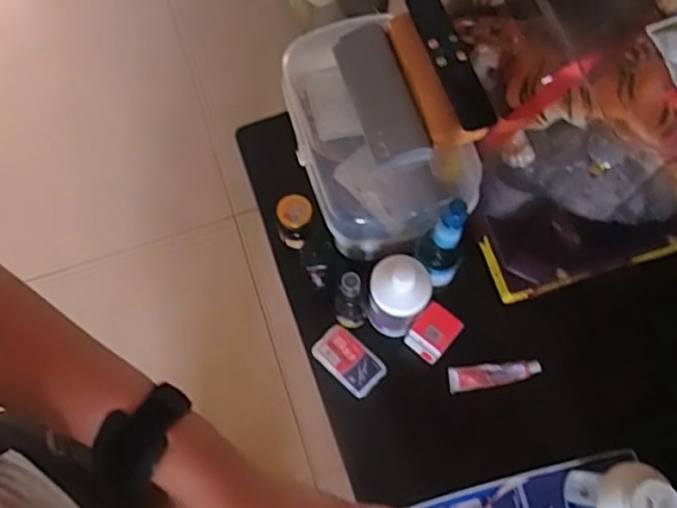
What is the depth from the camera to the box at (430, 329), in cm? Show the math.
Edge pixels: (449, 311), (415, 353)
Real size across the view ≈ 6.1 cm
Size in the image = sqrt((449 - 415)^2 + (353 - 311)^2) = 54 px
Focal length ≈ 620 px
Depth = focal length * real size / size in the image = 620 * 6.1 / 54 = 70.0 cm
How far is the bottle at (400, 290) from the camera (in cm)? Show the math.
Edge pixels: (400, 254), (400, 338)
Real size across the view ≈ 9.1 cm
Size in the image = 338 - 254 = 84 px
Depth = focal length * real size / size in the image = 620 * 9.1 / 84 = 67.2 cm
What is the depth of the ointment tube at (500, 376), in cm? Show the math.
Edge pixels: (448, 381), (542, 371)
Real size across the view ≈ 11.0 cm
Size in the image = sqrt((542 - 448)^2 + (381 - 371)^2) = 95 px
Depth = focal length * real size / size in the image = 620 * 11.0 / 95 = 71.8 cm
